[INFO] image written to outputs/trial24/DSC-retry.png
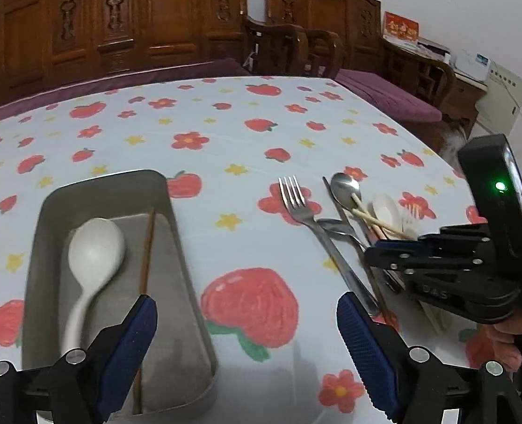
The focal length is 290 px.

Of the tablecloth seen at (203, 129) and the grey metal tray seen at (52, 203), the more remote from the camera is the tablecloth.
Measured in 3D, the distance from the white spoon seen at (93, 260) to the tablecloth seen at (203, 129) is 286mm.
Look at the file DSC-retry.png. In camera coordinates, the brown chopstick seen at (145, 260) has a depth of 238mm.
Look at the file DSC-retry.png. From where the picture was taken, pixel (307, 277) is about 251mm away.
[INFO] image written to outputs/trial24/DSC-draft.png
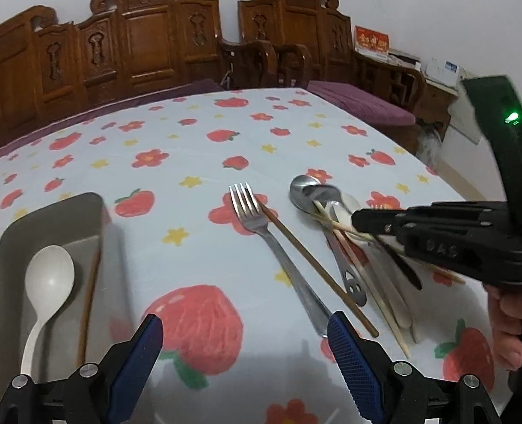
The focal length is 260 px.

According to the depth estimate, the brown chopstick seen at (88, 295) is 180mm from the camera.
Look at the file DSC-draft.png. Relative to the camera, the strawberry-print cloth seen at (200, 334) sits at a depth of 172mm.
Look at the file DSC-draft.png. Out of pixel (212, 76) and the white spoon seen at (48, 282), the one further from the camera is pixel (212, 76).
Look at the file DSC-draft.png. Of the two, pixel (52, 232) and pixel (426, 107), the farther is pixel (426, 107).
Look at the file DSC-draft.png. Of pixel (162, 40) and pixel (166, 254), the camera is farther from pixel (162, 40).
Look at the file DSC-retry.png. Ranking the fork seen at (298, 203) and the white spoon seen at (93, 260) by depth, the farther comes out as the fork.
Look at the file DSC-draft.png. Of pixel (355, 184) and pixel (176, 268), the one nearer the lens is pixel (176, 268).
